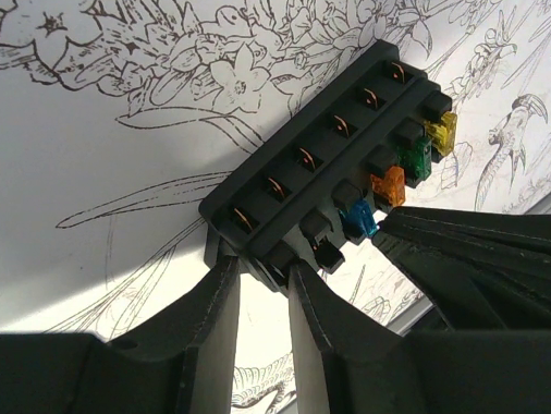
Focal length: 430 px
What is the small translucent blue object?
A blade fuse
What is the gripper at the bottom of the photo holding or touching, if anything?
Its fingers appear to be gripping the lower end of the black fuse block.
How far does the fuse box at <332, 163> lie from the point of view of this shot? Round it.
The fuse box at <332, 163> sits about 0.14 meters away.
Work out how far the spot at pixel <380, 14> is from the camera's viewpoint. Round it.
Its depth is about 0.15 meters.
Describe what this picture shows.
A gripper's fingers are at a black fuse block with colored fuses, on a white surface printed with line drawings of flowers and birds, with another black tool reaching in from the right.
